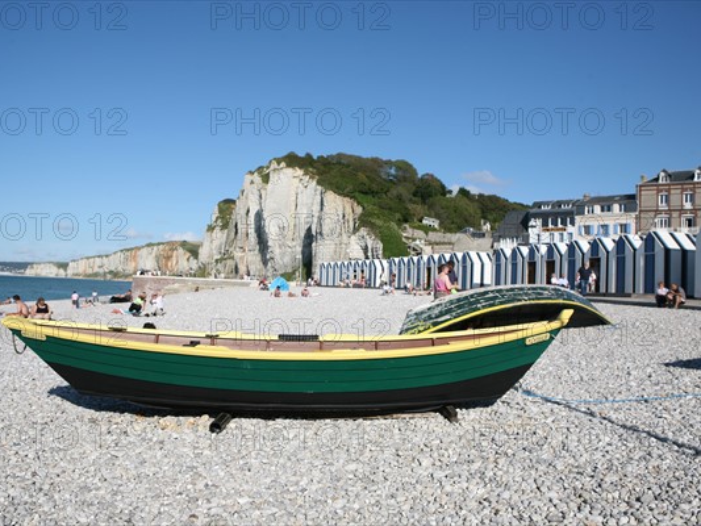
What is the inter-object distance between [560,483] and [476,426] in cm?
224

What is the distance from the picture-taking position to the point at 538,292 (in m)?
14.3

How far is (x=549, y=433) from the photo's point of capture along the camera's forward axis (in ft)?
26.3

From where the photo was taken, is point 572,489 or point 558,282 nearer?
point 572,489

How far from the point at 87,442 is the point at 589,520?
21.5 ft

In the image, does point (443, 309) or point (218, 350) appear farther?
point (443, 309)

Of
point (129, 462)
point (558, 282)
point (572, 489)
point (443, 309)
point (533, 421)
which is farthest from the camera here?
point (558, 282)

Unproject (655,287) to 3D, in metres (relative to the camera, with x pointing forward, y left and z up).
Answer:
(28.63, -15.35, -1.23)

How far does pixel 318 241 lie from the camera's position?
260 ft

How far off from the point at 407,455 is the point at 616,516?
2.65 m

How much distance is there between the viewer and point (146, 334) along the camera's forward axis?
30.7 feet

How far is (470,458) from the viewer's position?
7207mm

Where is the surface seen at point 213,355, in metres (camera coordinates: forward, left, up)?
(8.16, 2.00, -1.35)

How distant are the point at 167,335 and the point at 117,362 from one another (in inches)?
44.8

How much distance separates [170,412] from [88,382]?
1388mm

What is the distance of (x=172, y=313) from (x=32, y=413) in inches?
772

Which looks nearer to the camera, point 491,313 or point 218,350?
point 218,350

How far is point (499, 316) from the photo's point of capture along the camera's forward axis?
43.2ft

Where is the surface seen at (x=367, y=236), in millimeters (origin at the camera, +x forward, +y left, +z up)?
(73873, -2225, 3519)

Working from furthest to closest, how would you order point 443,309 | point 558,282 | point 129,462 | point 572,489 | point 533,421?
point 558,282, point 443,309, point 533,421, point 129,462, point 572,489

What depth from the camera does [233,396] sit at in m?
8.50

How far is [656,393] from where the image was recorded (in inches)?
385

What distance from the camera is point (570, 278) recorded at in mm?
32919
